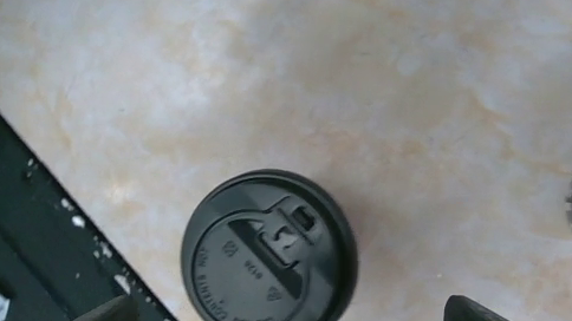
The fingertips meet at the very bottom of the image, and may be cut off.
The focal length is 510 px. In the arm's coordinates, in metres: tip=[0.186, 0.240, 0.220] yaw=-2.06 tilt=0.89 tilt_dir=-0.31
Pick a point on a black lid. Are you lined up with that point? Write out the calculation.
Black lid: at (268, 259)
Where the gripper would land if lowered straight down: (336, 280)
Error right in the picture ≈ -0.033 m
Error up in the picture ≈ 0.009 m
Picture right, in the arm's axes = (cos(yaw), sin(yaw)) = (cos(-2.06), sin(-2.06)) = (-0.470, -0.883)
Picture up, in the arm's axes = (-sin(yaw), cos(yaw)) = (0.883, -0.470)
Move = error right · picture right + error up · picture up = -0.033 · (-0.470, -0.883) + 0.009 · (0.883, -0.470) = (0.023, 0.025) m
New position = tip + move = (0.186, 0.240) + (0.023, 0.025) = (0.209, 0.265) m
Length of the move = √(0.023² + 0.025²) = 0.034 m
Lined up (within 0.02 m)? 0.034 ≥ 0.02, so no
